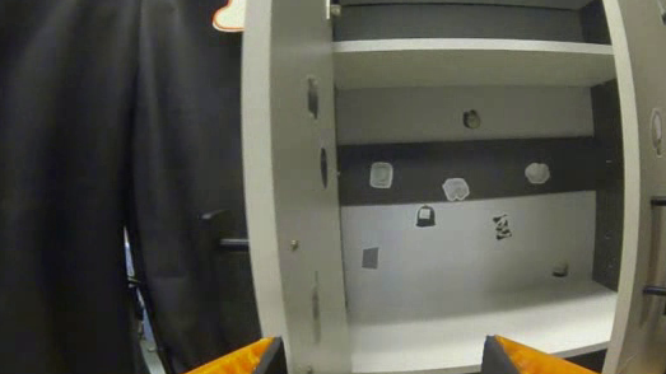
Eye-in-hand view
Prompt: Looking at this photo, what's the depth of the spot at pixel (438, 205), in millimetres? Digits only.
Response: 695

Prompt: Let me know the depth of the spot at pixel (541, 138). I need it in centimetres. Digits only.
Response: 67.6

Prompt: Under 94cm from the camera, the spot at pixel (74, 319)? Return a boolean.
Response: true

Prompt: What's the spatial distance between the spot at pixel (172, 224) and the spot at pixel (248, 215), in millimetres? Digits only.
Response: 660

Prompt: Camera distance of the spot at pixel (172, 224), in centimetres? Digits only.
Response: 78.0

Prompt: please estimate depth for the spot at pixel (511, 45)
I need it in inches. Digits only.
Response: 17.2

